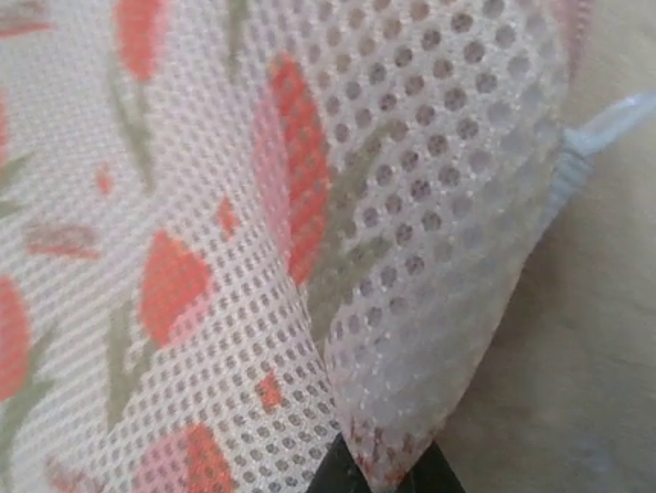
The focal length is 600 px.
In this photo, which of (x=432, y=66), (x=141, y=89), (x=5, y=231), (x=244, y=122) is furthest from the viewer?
(x=5, y=231)

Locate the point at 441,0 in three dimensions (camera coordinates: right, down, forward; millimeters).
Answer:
(12, -27, 64)

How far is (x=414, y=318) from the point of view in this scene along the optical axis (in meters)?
0.070

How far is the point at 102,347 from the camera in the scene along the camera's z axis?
0.124 meters

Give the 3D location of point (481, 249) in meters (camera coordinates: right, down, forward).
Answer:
(0.018, 0.000, 0.068)

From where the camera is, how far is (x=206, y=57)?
0.312 feet

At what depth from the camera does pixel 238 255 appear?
102 mm

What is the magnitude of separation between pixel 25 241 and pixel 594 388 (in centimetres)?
12.2

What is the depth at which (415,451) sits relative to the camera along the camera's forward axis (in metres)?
0.073

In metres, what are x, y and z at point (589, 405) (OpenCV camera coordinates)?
(0.051, 0.031, 0.111)

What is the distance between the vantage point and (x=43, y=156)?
0.420ft

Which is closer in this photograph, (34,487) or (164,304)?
(164,304)

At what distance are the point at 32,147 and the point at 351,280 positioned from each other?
0.090 m

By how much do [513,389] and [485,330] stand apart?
0.187 ft

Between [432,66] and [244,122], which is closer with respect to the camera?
[432,66]

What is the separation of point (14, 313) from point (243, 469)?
0.068 meters

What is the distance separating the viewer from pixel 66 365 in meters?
0.131

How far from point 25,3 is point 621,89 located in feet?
0.386

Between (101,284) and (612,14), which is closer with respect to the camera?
(612,14)

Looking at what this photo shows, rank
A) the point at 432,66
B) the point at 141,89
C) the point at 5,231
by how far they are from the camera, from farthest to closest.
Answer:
the point at 5,231
the point at 141,89
the point at 432,66

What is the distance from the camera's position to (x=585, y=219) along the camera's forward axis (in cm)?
10.8

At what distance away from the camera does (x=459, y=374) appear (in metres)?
0.072
